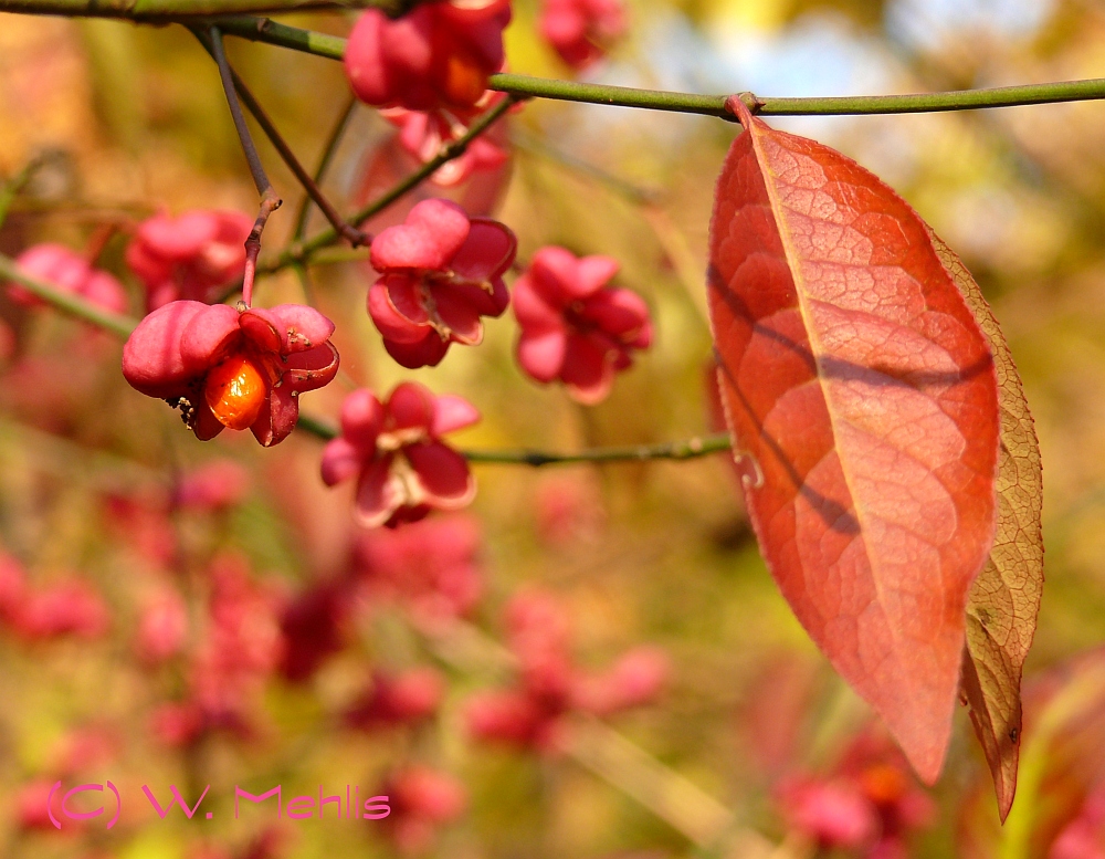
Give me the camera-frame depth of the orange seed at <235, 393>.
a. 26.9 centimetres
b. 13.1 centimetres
b

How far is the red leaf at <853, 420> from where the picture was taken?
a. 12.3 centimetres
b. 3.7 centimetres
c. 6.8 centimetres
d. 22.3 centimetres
a

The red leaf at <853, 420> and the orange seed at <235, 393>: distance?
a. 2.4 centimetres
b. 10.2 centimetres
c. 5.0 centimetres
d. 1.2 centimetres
c

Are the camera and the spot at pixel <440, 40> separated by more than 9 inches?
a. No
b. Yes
a

